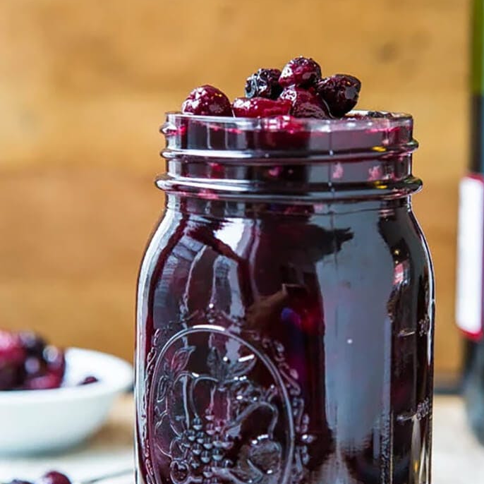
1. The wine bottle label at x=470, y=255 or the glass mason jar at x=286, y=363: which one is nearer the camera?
glass mason jar
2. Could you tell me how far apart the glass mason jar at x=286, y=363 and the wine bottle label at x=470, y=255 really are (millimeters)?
210
